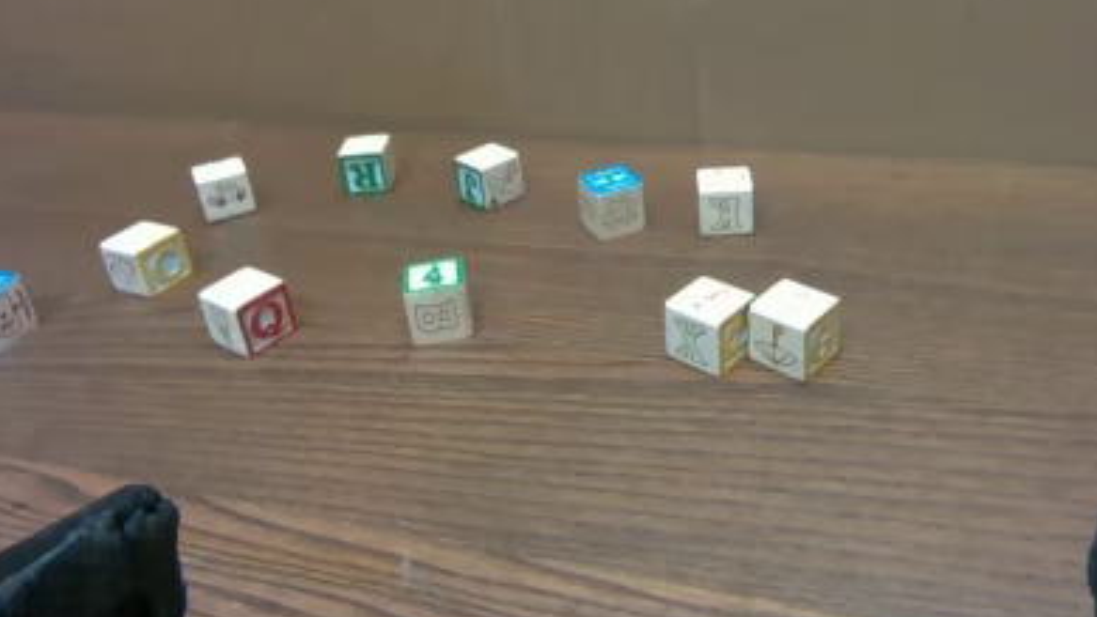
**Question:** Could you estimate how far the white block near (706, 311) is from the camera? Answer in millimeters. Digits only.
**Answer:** 406

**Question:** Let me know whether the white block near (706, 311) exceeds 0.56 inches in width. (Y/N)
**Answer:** Y

